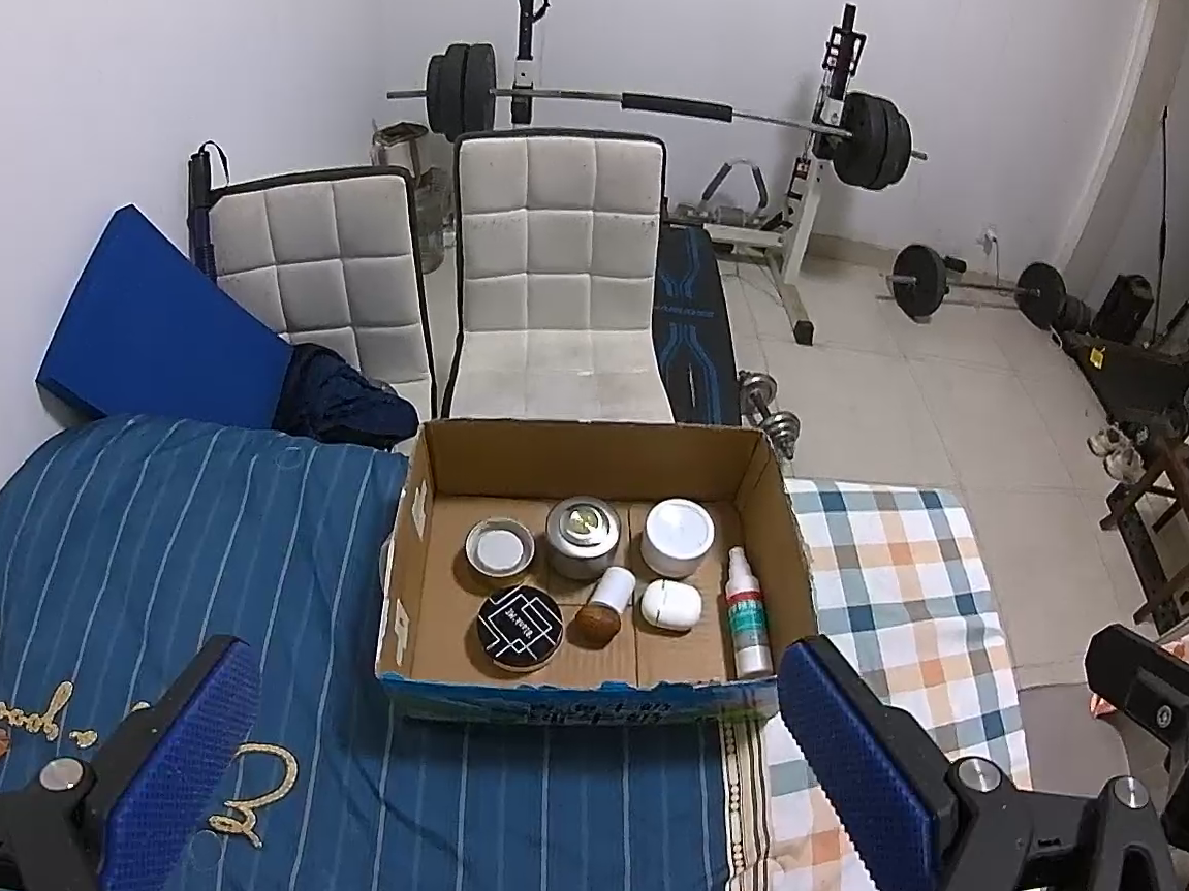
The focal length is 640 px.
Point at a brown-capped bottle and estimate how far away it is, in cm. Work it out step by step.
Pixel: (605, 605)
Edge pixels: (582, 645), (631, 572)
Size in pixels = √((631 − 582)² + (645 − 572)²) = 88 px
True size ≈ 8.0 cm
Depth = focal length × true size ÷ size in pixels = 640 × 8.0 ÷ 88 = 58.2 cm
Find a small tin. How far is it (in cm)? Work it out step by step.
Pixel: (499, 548)
Edge pixels: (464, 549), (535, 549)
Size in pixels = 535 − 464 = 71 px
True size ≈ 6.7 cm
Depth = focal length × true size ÷ size in pixels = 640 × 6.7 ÷ 71 = 60.4 cm
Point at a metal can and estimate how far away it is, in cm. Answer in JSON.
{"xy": [582, 538], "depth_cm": 56.8}
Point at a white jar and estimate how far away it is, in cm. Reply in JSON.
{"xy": [680, 536], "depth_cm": 58.0}
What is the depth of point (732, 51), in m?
1.75
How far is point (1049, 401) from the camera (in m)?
1.83
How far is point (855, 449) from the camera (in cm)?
168.6
